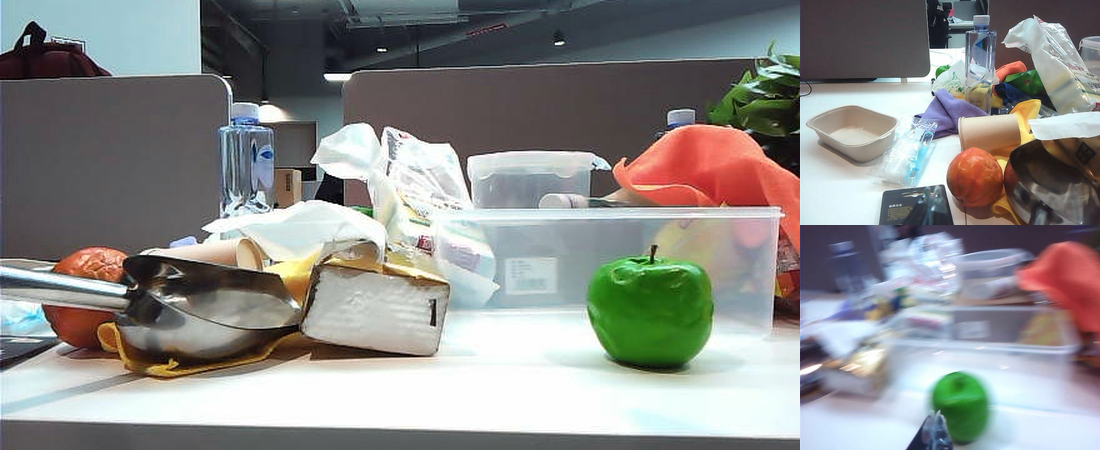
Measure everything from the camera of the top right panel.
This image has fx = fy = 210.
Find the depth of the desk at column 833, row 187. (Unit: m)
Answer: 0.322
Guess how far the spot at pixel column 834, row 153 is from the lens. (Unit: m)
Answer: 0.398
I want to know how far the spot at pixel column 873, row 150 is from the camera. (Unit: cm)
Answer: 36.2
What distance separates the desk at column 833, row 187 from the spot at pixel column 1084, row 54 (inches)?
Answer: 23.7
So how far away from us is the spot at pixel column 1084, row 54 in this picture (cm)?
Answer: 52.9
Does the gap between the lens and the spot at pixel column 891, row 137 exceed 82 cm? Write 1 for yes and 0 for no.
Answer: 0
